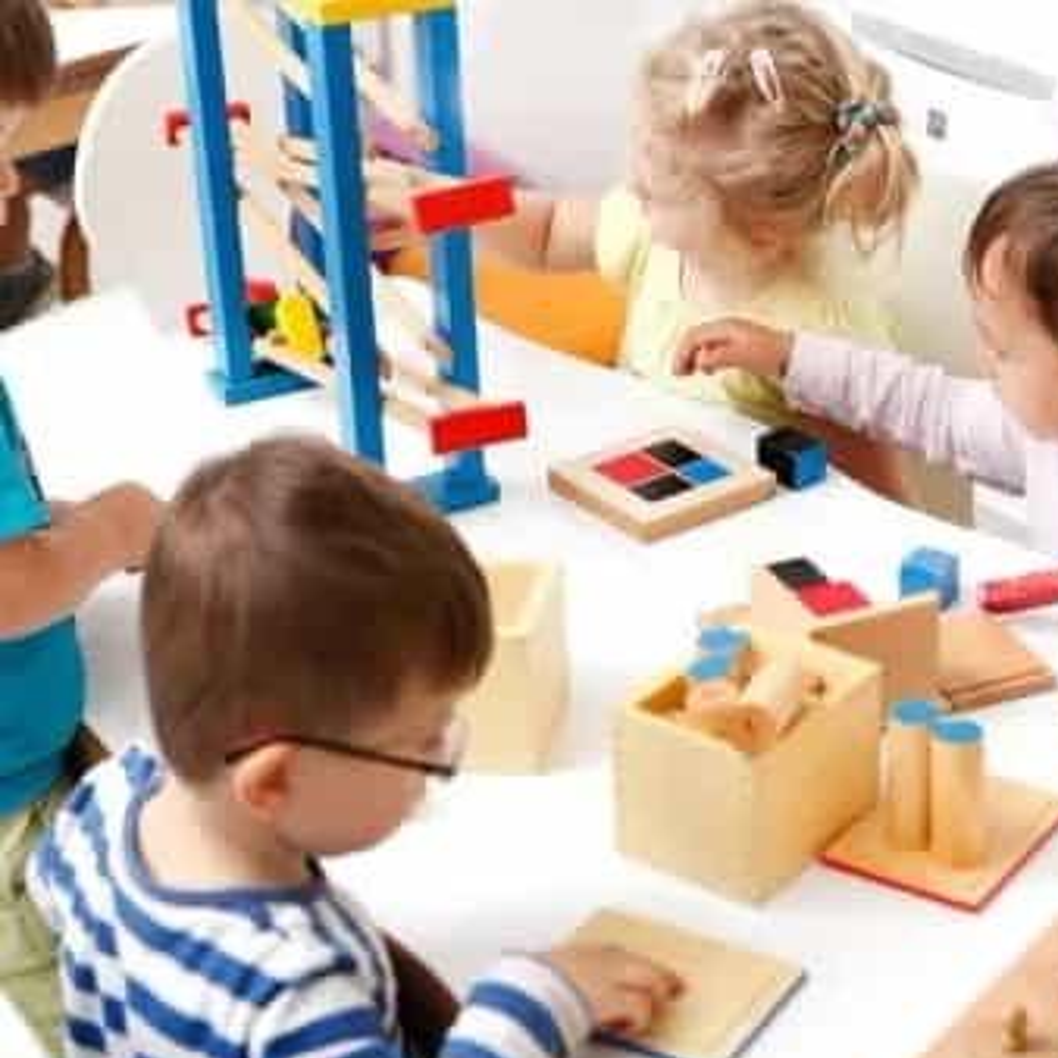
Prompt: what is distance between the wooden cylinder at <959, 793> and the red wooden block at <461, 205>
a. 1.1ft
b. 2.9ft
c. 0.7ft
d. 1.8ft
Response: d

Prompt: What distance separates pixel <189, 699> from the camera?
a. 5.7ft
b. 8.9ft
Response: a

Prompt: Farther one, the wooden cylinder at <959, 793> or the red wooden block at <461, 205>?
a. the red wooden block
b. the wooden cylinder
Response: a

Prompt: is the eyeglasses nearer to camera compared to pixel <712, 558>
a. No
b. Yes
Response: b

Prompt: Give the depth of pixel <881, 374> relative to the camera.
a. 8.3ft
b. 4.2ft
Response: a

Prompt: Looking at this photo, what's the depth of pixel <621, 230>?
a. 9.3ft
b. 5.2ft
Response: a

